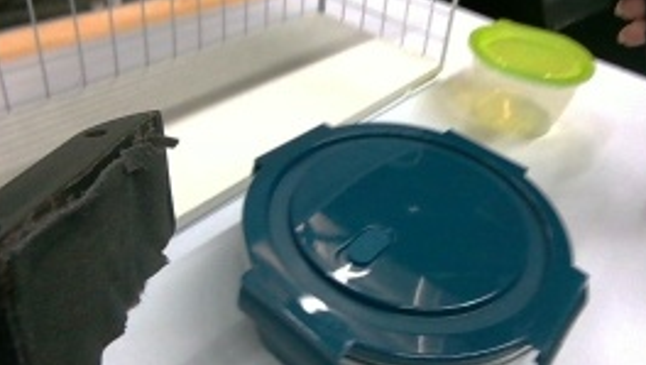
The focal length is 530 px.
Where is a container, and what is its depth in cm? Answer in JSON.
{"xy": [412, 246], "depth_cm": 22.4}
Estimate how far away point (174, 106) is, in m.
0.382
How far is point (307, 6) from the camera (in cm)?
57.3
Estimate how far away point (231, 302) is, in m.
0.267
